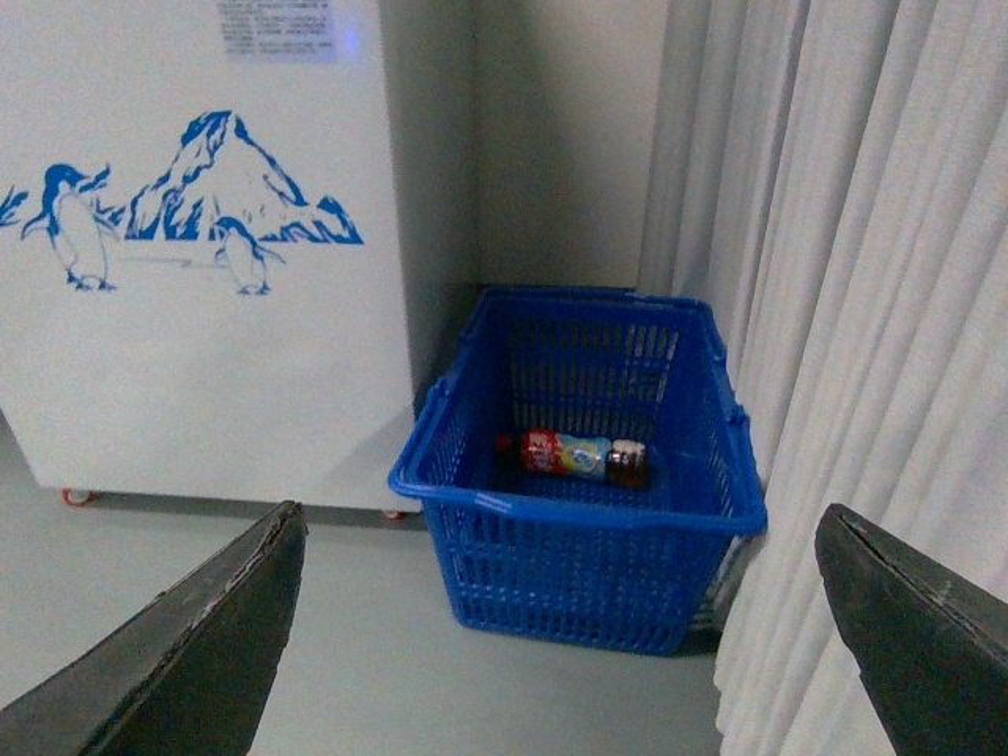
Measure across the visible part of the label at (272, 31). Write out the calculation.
Physical span ~ 10.0 cm
Opposite edges: (222, 31), (334, 31)
Apparent span = 334 - 222 = 112 px
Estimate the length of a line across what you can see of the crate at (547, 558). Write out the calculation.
Physical span ~ 34.9 cm
Opposite edges: (407, 445), (758, 487)
Apparent span = sqrt((758 - 407)**2 + (487 - 445)**2) = 354 px
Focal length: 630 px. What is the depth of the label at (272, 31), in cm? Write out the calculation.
Distance = focal length * physical span / apparent span = 630 * 10.0 / 112 = 56.2 cm
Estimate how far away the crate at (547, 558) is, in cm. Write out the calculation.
Distance = focal length * physical span / apparent span = 630 * 34.9 / 354 = 62.1 cm
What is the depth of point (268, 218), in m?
0.635
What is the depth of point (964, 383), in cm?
31.3
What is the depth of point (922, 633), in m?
0.077
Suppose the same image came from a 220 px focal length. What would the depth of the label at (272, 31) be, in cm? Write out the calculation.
Distance = focal length * physical span / apparent span = 220 * 10.0 / 112 = 19.6 cm
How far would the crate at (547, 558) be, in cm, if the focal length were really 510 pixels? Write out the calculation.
Distance = focal length * physical span / apparent span = 510 * 34.9 / 354 = 50.3 cm
